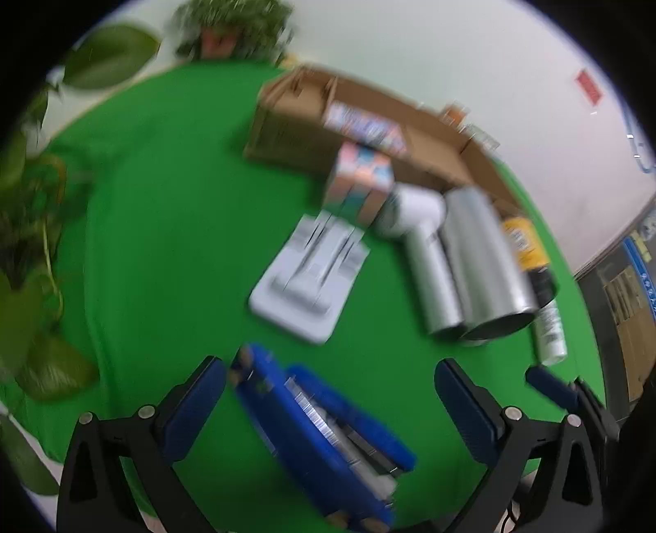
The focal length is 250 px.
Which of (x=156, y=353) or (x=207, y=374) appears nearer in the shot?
(x=207, y=374)

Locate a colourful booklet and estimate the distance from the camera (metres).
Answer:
(363,125), 0.338 metres

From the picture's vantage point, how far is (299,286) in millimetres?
184

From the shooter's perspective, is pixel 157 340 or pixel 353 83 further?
pixel 353 83

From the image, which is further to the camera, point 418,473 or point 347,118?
point 347,118

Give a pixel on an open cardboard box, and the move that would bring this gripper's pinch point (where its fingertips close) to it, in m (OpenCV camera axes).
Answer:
(296, 122), offset (-0.036, -0.209, 0.101)

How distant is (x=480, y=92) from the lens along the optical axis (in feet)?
2.283

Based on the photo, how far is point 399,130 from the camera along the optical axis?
1.557 feet

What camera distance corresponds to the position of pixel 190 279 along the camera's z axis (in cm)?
17.7

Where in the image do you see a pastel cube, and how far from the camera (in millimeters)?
(358, 180), 227 millimeters

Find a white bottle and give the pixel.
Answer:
(551, 331)

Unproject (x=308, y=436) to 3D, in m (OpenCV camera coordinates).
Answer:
(-0.010, 0.072, 0.103)

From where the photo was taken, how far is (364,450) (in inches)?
4.87

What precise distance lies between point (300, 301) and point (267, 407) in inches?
3.31

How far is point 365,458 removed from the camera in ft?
0.405

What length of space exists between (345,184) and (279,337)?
0.509ft

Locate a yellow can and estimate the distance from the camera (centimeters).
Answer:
(527,250), 24.2 centimeters

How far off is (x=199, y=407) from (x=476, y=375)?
0.788 ft

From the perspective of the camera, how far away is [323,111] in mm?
295

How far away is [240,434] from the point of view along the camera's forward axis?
13.1cm

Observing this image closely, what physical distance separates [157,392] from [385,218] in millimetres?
251

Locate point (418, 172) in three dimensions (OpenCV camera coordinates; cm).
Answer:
(10.6, -13.2, 26.7)

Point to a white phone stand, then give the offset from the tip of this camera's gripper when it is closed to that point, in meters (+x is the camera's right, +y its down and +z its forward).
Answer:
(312, 278), offset (-0.013, -0.038, 0.060)
